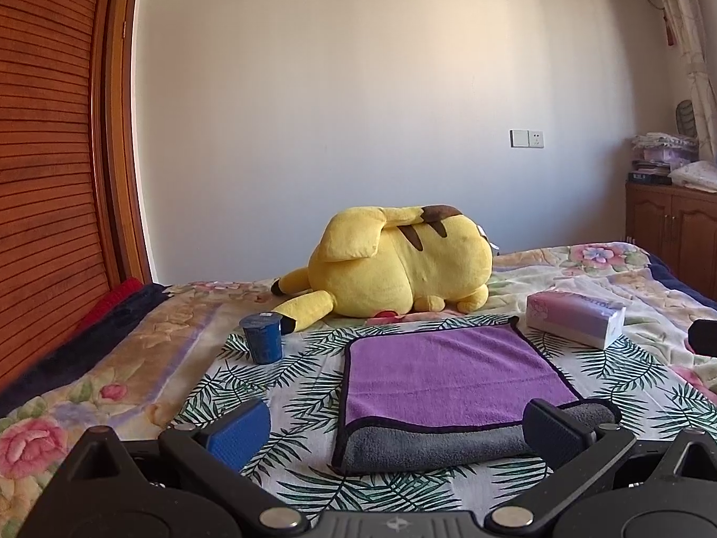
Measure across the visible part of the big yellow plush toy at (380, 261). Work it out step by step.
Actual span ≈ 21.7 cm
Endpoints: (375, 207), (386, 310)
Span in pixels = √((386 − 375)² + (310 − 207)²) = 104 px
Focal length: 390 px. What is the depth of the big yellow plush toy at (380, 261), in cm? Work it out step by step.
Depth = focal length × actual span ÷ span in pixels = 390 × 21.7 ÷ 104 = 81.4 cm
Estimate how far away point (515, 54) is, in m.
1.557
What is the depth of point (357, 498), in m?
0.323
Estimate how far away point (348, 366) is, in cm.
55.9
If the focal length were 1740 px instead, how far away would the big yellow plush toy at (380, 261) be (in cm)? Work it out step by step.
Depth = focal length × actual span ÷ span in pixels = 1740 × 21.7 ÷ 104 = 363.1 cm
